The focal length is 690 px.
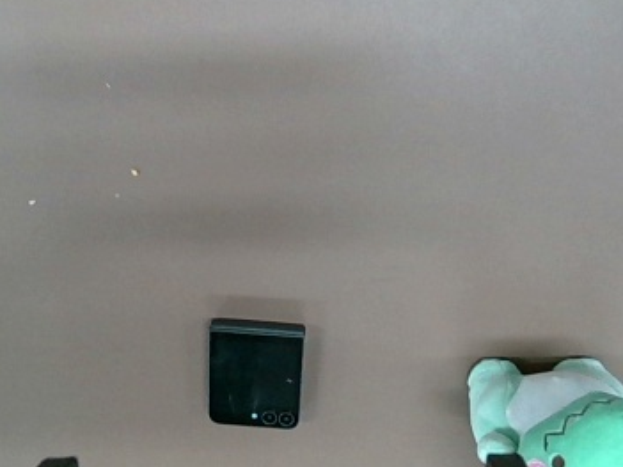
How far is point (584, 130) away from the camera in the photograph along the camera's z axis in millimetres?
471

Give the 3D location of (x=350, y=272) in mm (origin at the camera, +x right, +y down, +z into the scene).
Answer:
(29, 29, 512)

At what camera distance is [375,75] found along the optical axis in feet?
1.535

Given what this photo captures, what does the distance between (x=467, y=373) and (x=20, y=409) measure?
35.8cm

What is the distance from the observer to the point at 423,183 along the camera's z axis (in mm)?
488

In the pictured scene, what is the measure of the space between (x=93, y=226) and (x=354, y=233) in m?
0.193

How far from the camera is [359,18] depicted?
1.500ft

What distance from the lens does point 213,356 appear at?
52.4 cm

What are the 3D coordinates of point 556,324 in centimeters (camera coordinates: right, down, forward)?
(18.5, 6.8, 51.4)

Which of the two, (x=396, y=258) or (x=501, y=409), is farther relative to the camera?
(x=396, y=258)

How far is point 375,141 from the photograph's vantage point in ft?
1.579

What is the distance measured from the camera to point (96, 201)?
506 millimetres

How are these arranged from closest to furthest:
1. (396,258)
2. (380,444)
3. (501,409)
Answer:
(501,409), (396,258), (380,444)

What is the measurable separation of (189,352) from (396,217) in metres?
0.192

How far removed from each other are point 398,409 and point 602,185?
22.9 cm

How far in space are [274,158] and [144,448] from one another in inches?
10.39

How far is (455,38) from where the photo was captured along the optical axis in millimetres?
457

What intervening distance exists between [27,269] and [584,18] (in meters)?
0.439

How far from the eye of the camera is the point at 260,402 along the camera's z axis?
533 millimetres

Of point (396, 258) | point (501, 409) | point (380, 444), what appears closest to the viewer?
point (501, 409)

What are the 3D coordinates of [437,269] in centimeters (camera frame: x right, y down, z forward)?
(9.3, 2.6, 50.6)

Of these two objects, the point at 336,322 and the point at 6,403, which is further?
the point at 6,403

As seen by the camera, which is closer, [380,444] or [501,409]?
[501,409]
